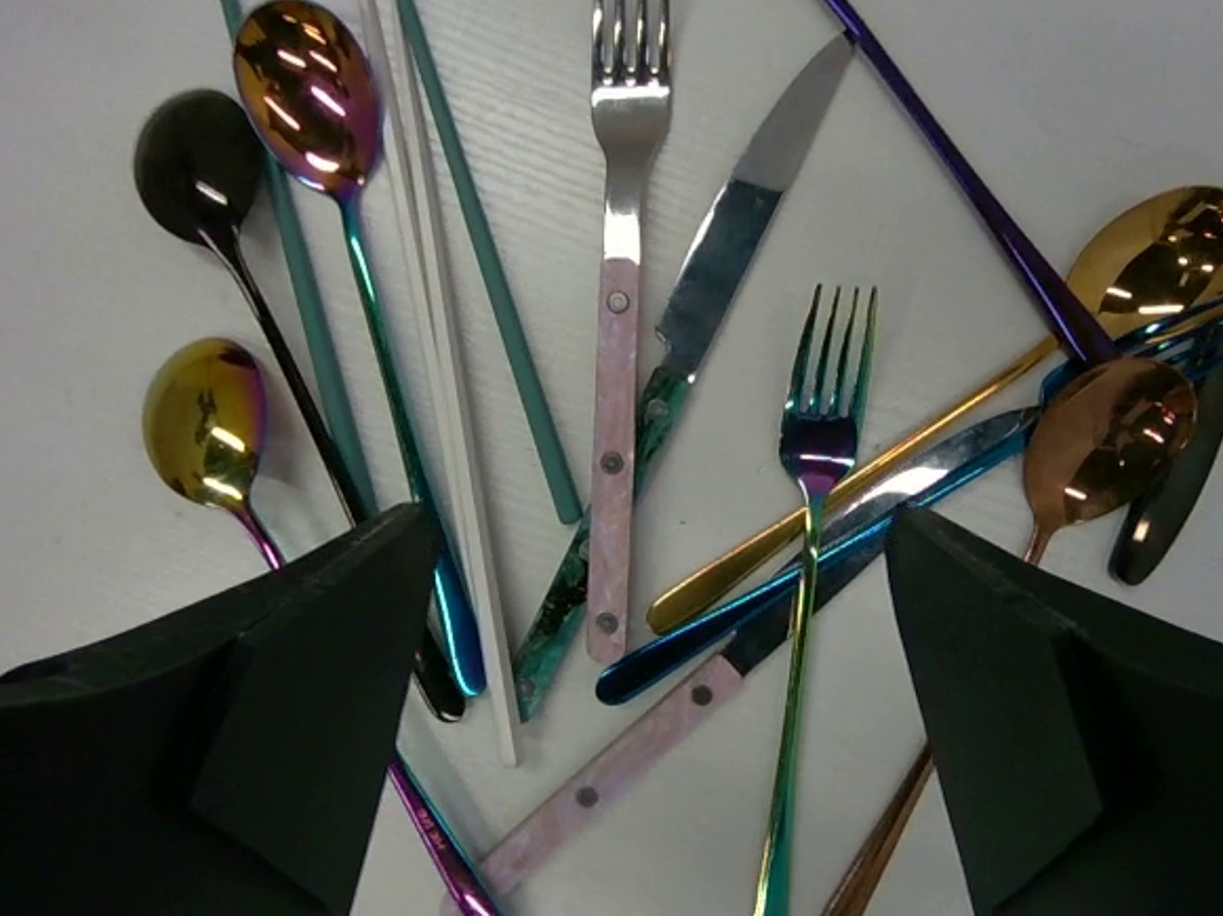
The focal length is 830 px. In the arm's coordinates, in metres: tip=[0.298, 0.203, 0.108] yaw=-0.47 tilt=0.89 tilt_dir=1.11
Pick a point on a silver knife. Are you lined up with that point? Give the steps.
Silver knife: pixel (744, 209)
Going straight down, the gripper lands at: (665, 489)
Offset right in the image ≈ 0.024 m
Offset up in the image ≈ 0.083 m
Image right, in the arm's axes = (cos(yaw), sin(yaw)) = (cos(-0.47), sin(-0.47)) = (0.892, -0.453)
Image up, in the arm's axes = (-sin(yaw), cos(yaw)) = (0.453, 0.892)
Move = offset right × image right + offset up × image up = 0.024 × (0.892, -0.453) + 0.083 × (0.453, 0.892) = (0.059, 0.063) m
Goal = tip + move = (0.298, 0.203) + (0.059, 0.063) = (0.357, 0.266) m
Distance to move = √(0.059² + 0.063²) = 0.086 m
Lined up (within 0.02 m)? 0.086 ≥ 0.02, so no
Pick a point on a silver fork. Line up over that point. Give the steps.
Silver fork: pixel (632, 74)
Going straight down, the gripper lands at: (665, 489)
Offset right in the image ≈ -0.009 m
Offset up in the image ≈ 0.124 m
Image right, in the arm's axes = (cos(yaw), sin(yaw)) = (cos(-0.47), sin(-0.47)) = (0.892, -0.453)
Image up, in the arm's axes = (-sin(yaw), cos(yaw)) = (0.453, 0.892)
Move = offset right × image right + offset up × image up = -0.009 × (0.892, -0.453) + 0.124 × (0.453, 0.892) = (0.048, 0.115) m
Goal = tip + move = (0.298, 0.203) + (0.048, 0.115) = (0.346, 0.318) m
Distance to move = √(0.048² + 0.115²) = 0.125 m
Lined up to begin with (within 0.02 m)? 0.125 ≥ 0.02, so no
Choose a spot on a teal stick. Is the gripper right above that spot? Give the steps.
Teal stick: pixel (487, 257)
Going straight down, the gripper lands at: (665, 489)
Offset right in the image ≈ -0.053 m
Offset up in the image ≈ 0.069 m
Image right, in the arm's axes = (cos(yaw), sin(yaw)) = (cos(-0.47), sin(-0.47)) = (0.892, -0.453)
Image up, in the arm's axes = (-sin(yaw), cos(yaw)) = (0.453, 0.892)
Move = offset right × image right + offset up × image up = -0.053 × (0.892, -0.453) + 0.069 × (0.453, 0.892) = (-0.016, 0.086) m
Goal = tip + move = (0.298, 0.203) + (-0.016, 0.086) = (0.282, 0.289) m
Distance to move = √((-0.016)² + 0.086²) = 0.087 m
Lined up (within 0.02 m)? 0.087 ≥ 0.02, so no
